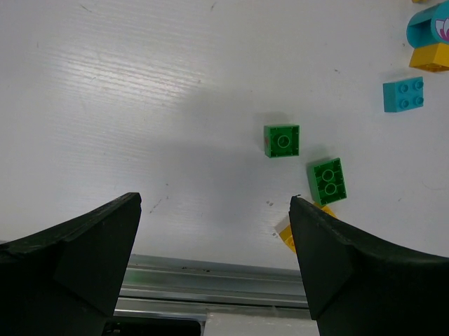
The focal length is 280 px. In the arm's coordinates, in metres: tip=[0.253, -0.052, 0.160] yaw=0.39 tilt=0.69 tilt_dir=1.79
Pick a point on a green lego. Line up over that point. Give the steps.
Green lego: at (281, 138)
Where the gripper would land: (200, 157)
Offset right in the image ~ 0.082 m
Offset up in the image ~ 0.021 m
Image right, in the arm's axes = (cos(yaw), sin(yaw)) = (cos(0.39), sin(0.39)) = (0.925, 0.380)
Image up, in the arm's axes = (-sin(yaw), cos(yaw)) = (-0.380, 0.925)
Move = offset right * image right + offset up * image up = 0.082 * (0.925, 0.380) + 0.021 * (-0.380, 0.925) = (0.068, 0.051) m
Target = tip + move = (0.253, -0.052) + (0.068, 0.051) = (0.321, -0.001) m
Distance to move = sqrt(0.068**2 + 0.051**2) = 0.085 m
Already lined up (within 0.02 m)? 0.085 >= 0.02, so no
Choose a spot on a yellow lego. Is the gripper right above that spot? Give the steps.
Yellow lego: at (431, 59)
Where the gripper would land: (200, 157)
Offset right in the image ~ 0.230 m
Offset up in the image ~ 0.101 m
Image right, in the arm's axes = (cos(yaw), sin(yaw)) = (cos(0.39), sin(0.39)) = (0.925, 0.380)
Image up, in the arm's axes = (-sin(yaw), cos(yaw)) = (-0.380, 0.925)
Move = offset right * image right + offset up * image up = 0.230 * (0.925, 0.380) + 0.101 * (-0.380, 0.925) = (0.174, 0.181) m
Target = tip + move = (0.253, -0.052) + (0.174, 0.181) = (0.427, 0.129) m
Distance to move = sqrt(0.174**2 + 0.181**2) = 0.251 m
Lined up (within 0.02 m)? 0.251 >= 0.02, so no
